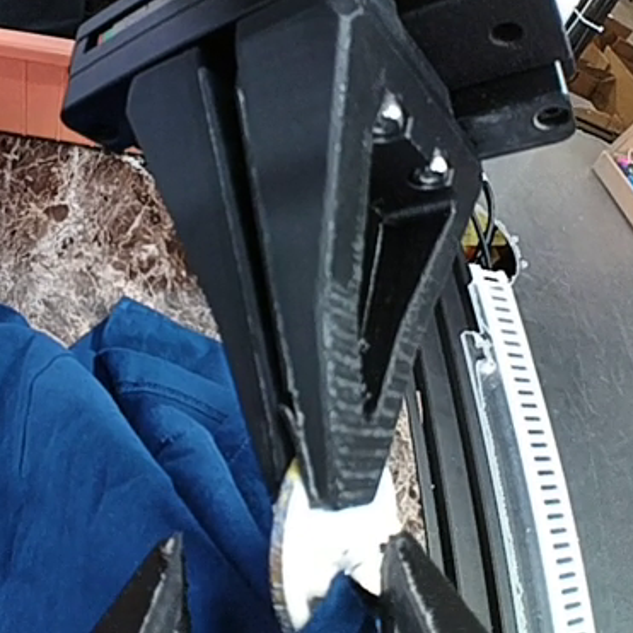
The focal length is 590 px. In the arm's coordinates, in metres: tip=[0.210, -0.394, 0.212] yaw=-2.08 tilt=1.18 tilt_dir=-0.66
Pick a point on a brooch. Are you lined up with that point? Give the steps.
Brooch: at (328, 551)
Where the gripper would land if lowered straight down: (286, 560)
Gap right in the image ≈ 0.004 m
Gap up in the image ≈ 0.000 m
Image right, in the arm's axes = (cos(yaw), sin(yaw)) = (cos(-2.08), sin(-2.08)) = (-0.487, -0.873)
Image up, in the arm's axes = (-sin(yaw), cos(yaw)) = (0.873, -0.487)
Move = gap right × image right + gap up × image up = 0.004 × (-0.487, -0.873) + 0.000 × (0.873, -0.487) = (-0.002, -0.003) m
Goal = tip + move = (0.210, -0.394) + (-0.002, -0.003) = (0.208, -0.397) m
Distance to move = √((-0.002)² + (-0.003)²) = 0.004 m
Lined up (within 0.02 m)? 0.004 < 0.02, so yes
